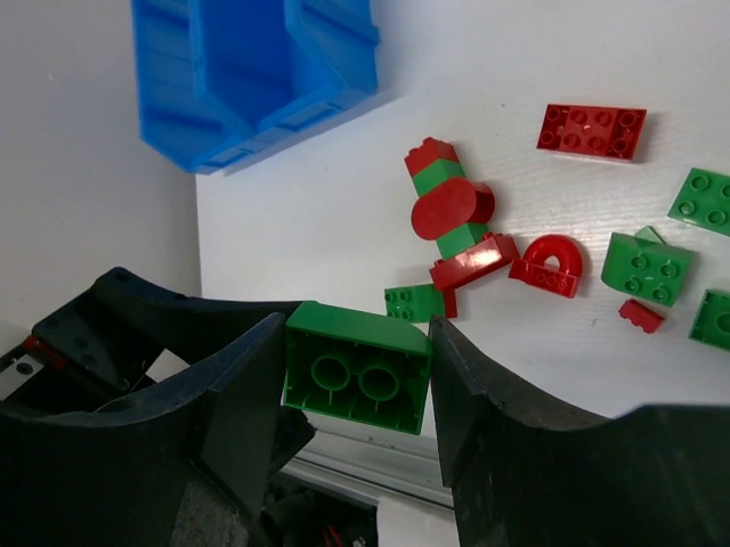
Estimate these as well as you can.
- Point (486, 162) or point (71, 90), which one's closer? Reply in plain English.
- The closer one is point (486, 162).
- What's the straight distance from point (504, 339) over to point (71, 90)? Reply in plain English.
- It's about 0.661 meters.
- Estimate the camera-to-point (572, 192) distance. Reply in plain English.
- I'd say 0.320 meters.
